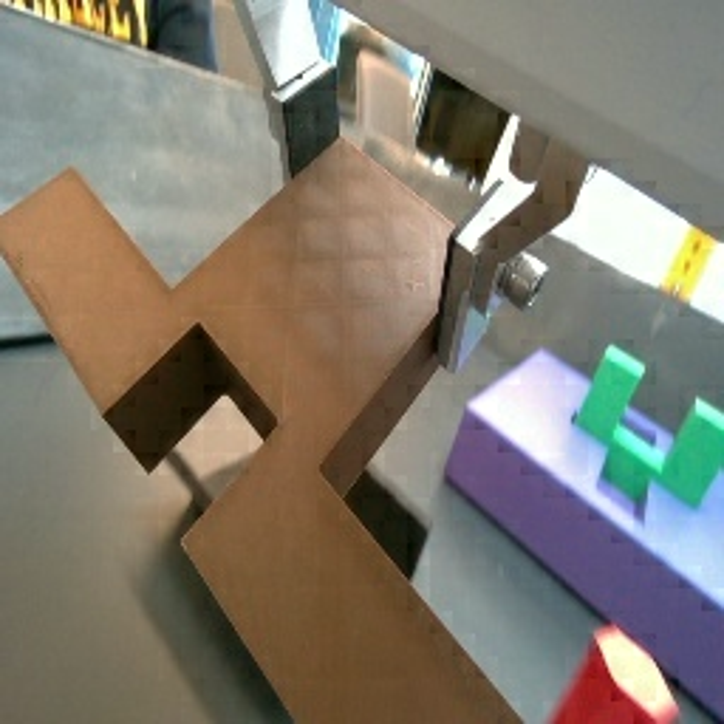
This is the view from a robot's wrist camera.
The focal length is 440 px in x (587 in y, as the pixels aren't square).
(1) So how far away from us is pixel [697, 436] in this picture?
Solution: 340 mm
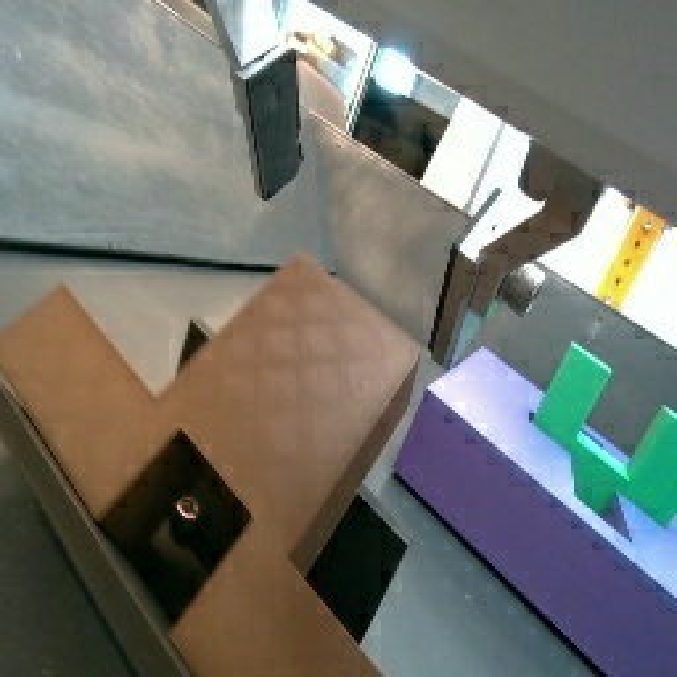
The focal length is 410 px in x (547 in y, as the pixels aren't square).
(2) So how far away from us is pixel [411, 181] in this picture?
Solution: 590 mm
